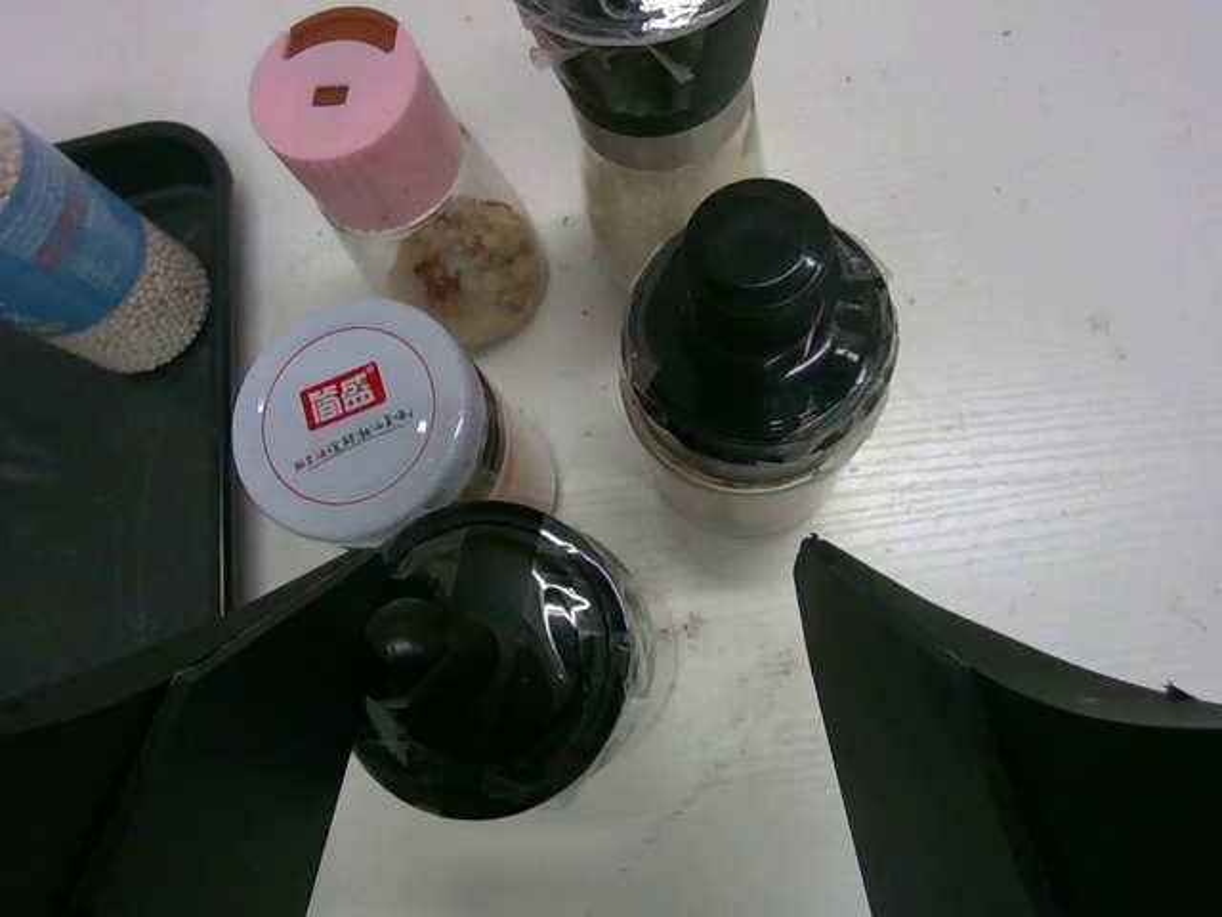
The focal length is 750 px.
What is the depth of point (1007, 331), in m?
0.256
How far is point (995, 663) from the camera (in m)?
0.084
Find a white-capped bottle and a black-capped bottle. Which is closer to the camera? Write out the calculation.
White-capped bottle: at (358, 421), depth ≈ 17.8 cm
Black-capped bottle: at (497, 660), depth ≈ 13.6 cm
Depths: 13.6 < 17.8
Closer to the camera: black-capped bottle
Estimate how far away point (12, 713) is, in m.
0.073
